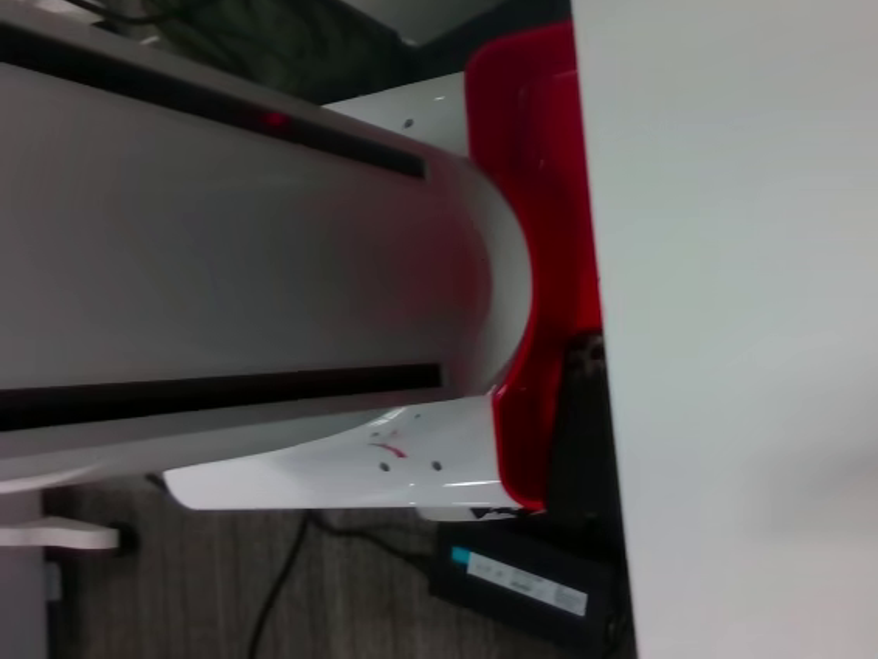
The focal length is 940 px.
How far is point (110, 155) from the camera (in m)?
0.44
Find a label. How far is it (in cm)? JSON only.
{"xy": [487, 569], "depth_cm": 105.2}
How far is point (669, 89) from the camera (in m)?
0.25
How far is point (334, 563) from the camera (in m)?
1.22
